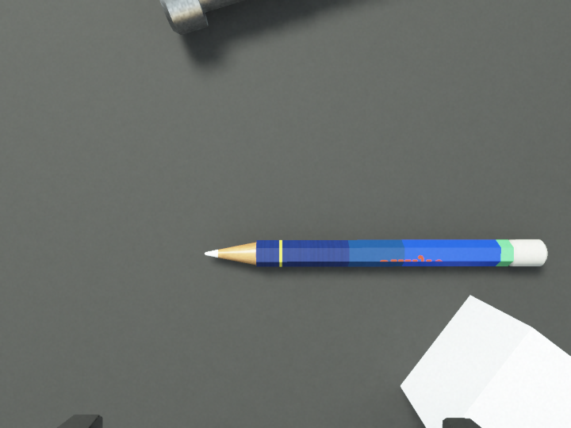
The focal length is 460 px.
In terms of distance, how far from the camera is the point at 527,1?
172 mm

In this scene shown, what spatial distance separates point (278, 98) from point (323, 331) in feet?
0.292

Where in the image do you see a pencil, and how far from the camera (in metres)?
[388, 253], 0.165 metres

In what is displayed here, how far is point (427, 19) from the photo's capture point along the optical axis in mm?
172

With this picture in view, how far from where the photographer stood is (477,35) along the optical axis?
0.172 m

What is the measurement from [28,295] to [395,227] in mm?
140

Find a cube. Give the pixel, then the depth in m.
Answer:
(492, 374), 0.134 m

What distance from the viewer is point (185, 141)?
0.173 metres

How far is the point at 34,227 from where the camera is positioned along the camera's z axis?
6.83 inches

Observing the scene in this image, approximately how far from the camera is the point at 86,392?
176 mm

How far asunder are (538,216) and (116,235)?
0.158m

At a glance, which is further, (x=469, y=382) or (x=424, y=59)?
(x=424, y=59)

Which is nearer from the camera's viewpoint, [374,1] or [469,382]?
[469,382]

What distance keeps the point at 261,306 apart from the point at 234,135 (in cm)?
6.5

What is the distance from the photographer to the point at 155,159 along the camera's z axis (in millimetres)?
173

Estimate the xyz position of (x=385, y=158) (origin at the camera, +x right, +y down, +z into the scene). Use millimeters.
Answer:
(38, -21, 173)

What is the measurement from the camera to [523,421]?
0.133m

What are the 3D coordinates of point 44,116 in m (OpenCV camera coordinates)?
(-0.089, -0.036, 0.172)
